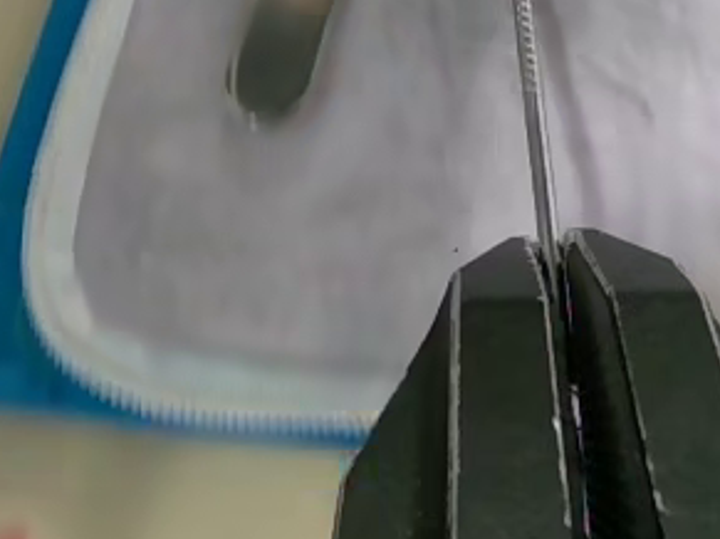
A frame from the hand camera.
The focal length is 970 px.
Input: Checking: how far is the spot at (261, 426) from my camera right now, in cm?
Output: 11.3 cm
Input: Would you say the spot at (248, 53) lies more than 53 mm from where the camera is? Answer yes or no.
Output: yes
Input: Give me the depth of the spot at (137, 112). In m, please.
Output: 0.126 m
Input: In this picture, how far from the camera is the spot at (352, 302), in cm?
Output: 11.8 cm
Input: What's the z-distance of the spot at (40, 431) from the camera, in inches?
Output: 4.6 in
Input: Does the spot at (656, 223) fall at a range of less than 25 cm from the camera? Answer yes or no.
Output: yes
